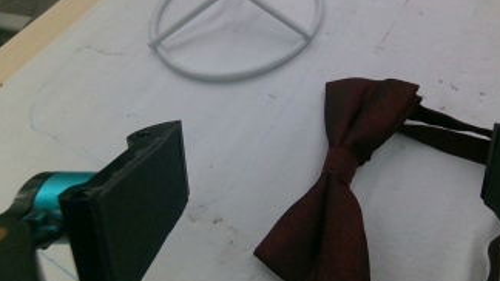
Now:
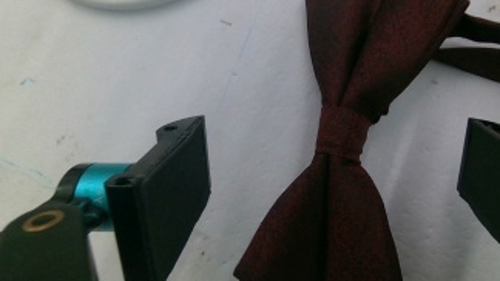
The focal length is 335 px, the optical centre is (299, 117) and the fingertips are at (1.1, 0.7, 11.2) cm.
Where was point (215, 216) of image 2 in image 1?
[243, 217]
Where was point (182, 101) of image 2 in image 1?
[234, 140]
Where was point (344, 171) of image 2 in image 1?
[339, 188]
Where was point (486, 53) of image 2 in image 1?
[435, 131]
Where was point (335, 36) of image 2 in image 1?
[342, 109]
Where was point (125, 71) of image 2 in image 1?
[199, 117]
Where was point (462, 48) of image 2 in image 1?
[419, 126]
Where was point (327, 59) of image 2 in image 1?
[335, 121]
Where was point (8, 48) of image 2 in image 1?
[124, 94]
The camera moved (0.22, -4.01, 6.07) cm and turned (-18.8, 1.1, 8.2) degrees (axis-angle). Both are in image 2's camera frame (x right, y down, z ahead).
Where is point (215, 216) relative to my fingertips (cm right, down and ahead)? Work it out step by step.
Same point in image 1: (243, 217)
Lens distortion: small
Corrected for the turn = (243, 217) rotated by (18.8, -1.1, -8.2) degrees = (246, 112)
Parallax in y = 112 − 216 = -104 px
Pixels from centre = 112 − 117 = -5 px
Depth = (focal length × move down − pixels from centre × move ahead) ÷ parallax = (335 × (-4.01) − (-5) × 6.07) ÷ (-104) = (-1343.35 − (-30.35)) ÷ (-104) = -1313 ÷ (-104) = 12.6 cm
Right of the camera = (x − centre x) × depth ÷ focal length = (215 − 299) × 12.6 ÷ 335 = -3.2 cm
Down from the camera = (y − centre y) × depth ÷ focal length = (216 − 117) × 12.6 ÷ 335 = 3.7 cm
From the fingertips = (right, down, depth) − fingertips = (-3.2, 3.7, 12.6) − (1.1, 0.7, 11.2) = (-4.3, 3.0, 1.4) cm
Between the fingers? no
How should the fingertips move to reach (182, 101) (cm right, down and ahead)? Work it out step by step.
Same point in image 1: (234, 140)
Lens distortion: small
Corrected for the turn = (234, 140) rotated by (18.8, -1.1, -8.2) degrees = (221, 38)
Parallax in y = 38 − 101 = -63 px
Pixels from centre = 38 − 117 = -79 px
Depth = (focal length × move down − pixels from centre × move ahead) ÷ parallax = (335 × (-4.01) − (-79) × 6.07) ÷ (-63) = (-1343.35 − (-479.53)) ÷ (-63) = -863.82 ÷ (-63) = 13.7 cm
Right of the camera = (x − centre x) × depth ÷ focal length = (182 − 299) × 13.7 ÷ 335 = -4.8 cm
Down from the camera = (y − centre y) × depth ÷ focal length = (101 − 117) × 13.7 ÷ 335 = -0.7 cm
From the fingertips = (right, down, depth) − fingertips = (-4.8, -0.7, 13.7) − (1.1, 0.7, 11.2) = (-5.9, -1.4, 2.5) cm
Between the fingers? no
